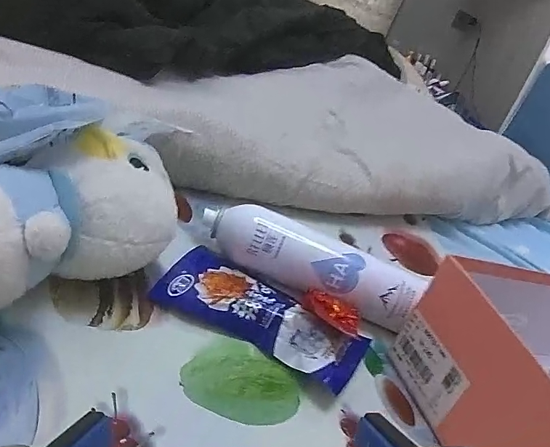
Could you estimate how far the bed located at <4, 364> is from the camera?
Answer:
Around 31.5 cm
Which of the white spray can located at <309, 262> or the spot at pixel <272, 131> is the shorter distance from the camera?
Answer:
The white spray can located at <309, 262>
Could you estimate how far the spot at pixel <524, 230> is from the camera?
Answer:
Around 97.6 cm
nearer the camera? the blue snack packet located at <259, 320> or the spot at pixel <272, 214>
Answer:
The blue snack packet located at <259, 320>
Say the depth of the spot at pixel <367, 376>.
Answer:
Around 45.3 cm
